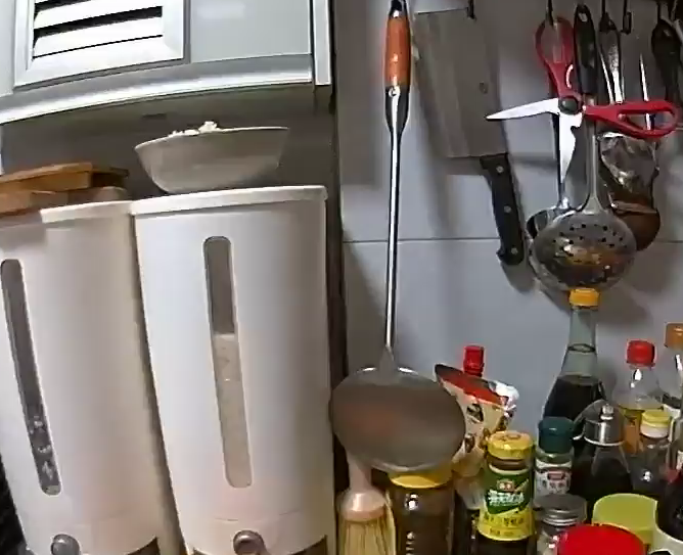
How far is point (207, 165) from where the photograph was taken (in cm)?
48.6

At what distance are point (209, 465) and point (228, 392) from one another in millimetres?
69

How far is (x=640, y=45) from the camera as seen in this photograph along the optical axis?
0.614 meters

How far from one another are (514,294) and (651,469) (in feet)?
0.778

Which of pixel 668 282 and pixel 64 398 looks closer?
pixel 64 398

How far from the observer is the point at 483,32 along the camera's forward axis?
62.3 cm

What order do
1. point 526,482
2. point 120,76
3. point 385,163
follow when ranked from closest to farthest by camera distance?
point 526,482 → point 120,76 → point 385,163

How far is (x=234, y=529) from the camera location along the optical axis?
19.55 inches

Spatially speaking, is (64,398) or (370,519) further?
(370,519)

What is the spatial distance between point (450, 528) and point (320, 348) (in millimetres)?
208

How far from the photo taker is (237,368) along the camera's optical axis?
47.8cm

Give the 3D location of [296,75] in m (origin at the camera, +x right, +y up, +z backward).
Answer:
(-0.042, 0.187, -0.555)

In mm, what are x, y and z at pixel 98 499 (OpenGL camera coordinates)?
(-216, -187, -497)

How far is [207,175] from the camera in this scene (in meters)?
0.489

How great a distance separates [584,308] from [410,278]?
18.3 centimetres

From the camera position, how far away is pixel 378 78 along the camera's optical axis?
629mm

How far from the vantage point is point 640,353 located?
58.4 cm

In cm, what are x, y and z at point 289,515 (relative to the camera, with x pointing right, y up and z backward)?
(-4.5, -20.2, -50.7)

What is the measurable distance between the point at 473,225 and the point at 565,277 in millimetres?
114

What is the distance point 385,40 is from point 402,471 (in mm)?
407

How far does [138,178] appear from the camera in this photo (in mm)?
688

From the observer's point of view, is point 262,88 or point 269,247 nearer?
point 269,247

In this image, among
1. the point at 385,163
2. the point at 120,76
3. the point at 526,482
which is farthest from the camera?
the point at 385,163
